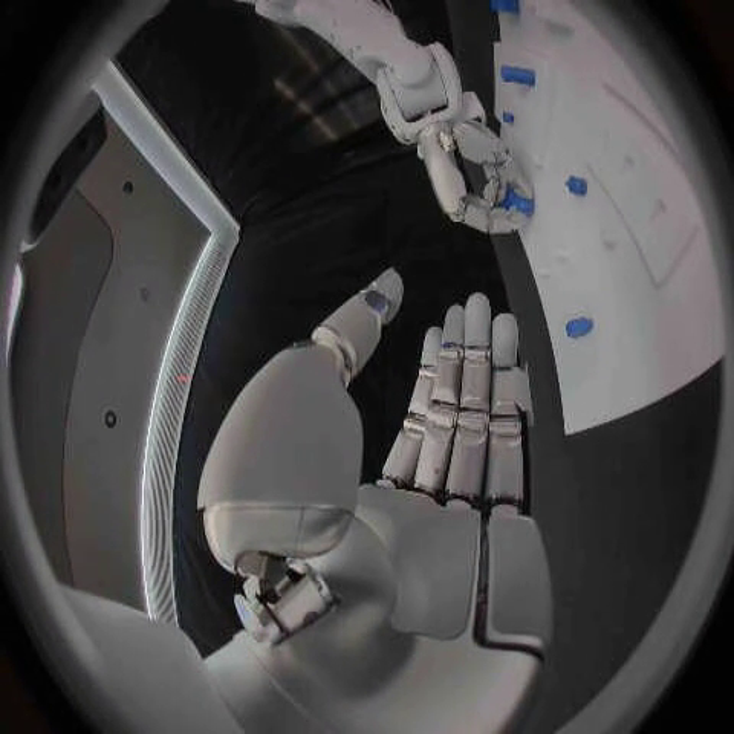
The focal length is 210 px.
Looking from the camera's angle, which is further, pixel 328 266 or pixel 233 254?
pixel 233 254

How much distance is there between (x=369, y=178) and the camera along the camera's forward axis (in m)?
1.06

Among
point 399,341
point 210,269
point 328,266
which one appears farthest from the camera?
point 210,269

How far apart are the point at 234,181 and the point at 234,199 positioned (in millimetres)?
143

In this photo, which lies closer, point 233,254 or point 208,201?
point 208,201

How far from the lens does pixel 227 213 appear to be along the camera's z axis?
1233mm

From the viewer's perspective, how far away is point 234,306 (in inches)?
43.79

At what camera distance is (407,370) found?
655mm

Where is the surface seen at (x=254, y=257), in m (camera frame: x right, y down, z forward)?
(-0.801, -0.592, 1.206)

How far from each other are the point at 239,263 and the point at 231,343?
581 millimetres

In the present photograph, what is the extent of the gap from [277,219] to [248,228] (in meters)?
0.38

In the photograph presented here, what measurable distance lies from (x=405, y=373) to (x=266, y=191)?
1.51m

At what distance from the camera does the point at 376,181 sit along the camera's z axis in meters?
1.03

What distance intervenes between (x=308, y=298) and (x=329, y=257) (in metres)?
0.20

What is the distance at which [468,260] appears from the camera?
2.340 ft

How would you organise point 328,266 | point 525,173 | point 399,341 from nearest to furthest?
point 525,173, point 399,341, point 328,266

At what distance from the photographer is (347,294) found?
83.9cm

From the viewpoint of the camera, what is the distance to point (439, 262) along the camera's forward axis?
0.75 meters

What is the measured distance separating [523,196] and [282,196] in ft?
5.29

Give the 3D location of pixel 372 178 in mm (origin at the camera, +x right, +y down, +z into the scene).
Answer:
(2, -907, 1055)

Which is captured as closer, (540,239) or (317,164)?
(540,239)

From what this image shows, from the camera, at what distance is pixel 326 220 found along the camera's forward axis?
1053 mm

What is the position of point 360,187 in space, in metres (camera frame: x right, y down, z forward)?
(-0.071, -0.851, 1.059)
